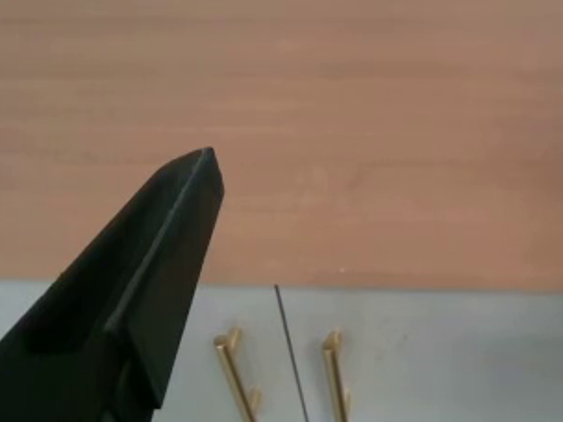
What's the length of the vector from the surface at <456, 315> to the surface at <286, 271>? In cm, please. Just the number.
11.8
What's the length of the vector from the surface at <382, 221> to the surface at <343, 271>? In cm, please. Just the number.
5.1
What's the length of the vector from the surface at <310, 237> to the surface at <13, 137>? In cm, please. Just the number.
28.9
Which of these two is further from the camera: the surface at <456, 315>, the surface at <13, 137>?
surface at <13, 137>
